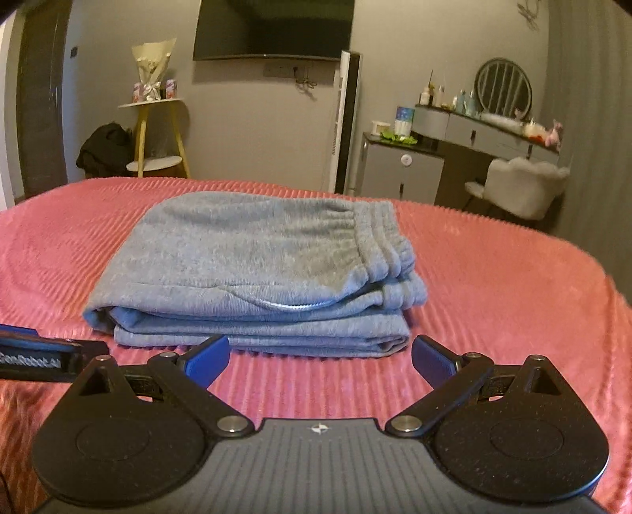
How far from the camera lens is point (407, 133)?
5.203 feet

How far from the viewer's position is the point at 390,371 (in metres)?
0.250

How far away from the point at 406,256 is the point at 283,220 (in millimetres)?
166

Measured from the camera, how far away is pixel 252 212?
35.8 centimetres

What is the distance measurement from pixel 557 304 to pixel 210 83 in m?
2.102

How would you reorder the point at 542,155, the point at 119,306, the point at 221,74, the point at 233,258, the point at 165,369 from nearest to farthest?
1. the point at 165,369
2. the point at 119,306
3. the point at 233,258
4. the point at 542,155
5. the point at 221,74

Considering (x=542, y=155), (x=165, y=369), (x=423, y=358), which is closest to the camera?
(x=165, y=369)

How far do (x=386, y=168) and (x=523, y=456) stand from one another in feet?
4.960

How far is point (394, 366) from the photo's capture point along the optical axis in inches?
10.02

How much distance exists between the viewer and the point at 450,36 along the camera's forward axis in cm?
126.4

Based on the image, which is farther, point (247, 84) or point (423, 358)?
point (247, 84)

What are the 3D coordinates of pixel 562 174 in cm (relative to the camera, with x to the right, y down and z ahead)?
(119.9, -46.7, 102.4)

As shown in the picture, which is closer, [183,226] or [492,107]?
[183,226]

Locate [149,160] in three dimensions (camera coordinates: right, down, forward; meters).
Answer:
(-1.156, -0.734, 1.649)

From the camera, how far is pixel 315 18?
1293 millimetres

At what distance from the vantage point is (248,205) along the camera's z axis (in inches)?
14.13

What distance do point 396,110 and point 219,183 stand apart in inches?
56.33

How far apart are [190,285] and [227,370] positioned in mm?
81

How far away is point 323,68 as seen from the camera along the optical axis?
5.048 feet

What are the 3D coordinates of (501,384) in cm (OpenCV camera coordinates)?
(5.8, 3.7, 7.5)

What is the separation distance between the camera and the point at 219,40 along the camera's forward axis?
134.7 centimetres

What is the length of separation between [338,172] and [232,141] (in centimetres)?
78.6

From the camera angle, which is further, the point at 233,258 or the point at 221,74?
the point at 221,74
